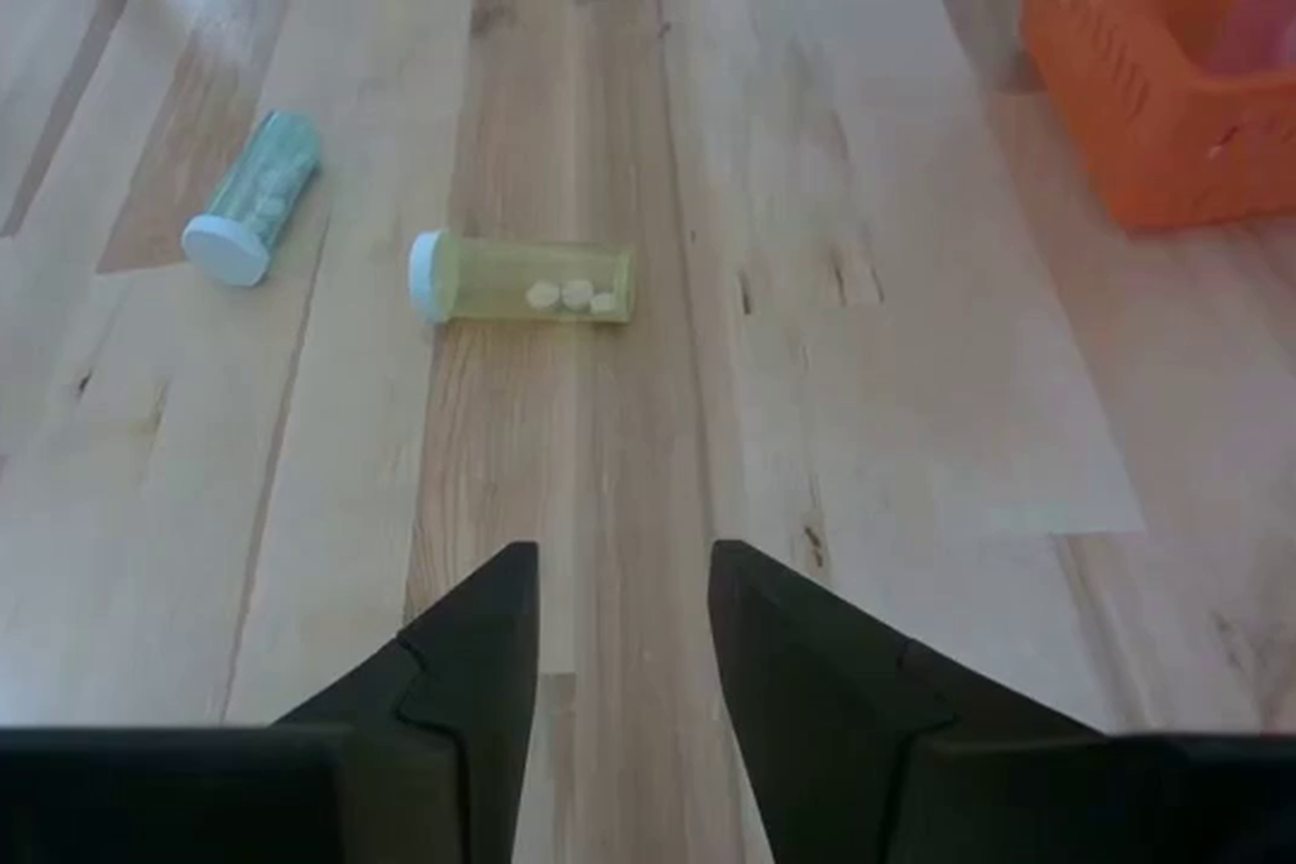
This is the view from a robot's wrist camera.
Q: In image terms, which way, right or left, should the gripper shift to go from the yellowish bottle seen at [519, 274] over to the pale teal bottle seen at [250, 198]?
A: left
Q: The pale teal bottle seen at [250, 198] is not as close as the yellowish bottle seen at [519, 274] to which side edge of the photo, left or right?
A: right
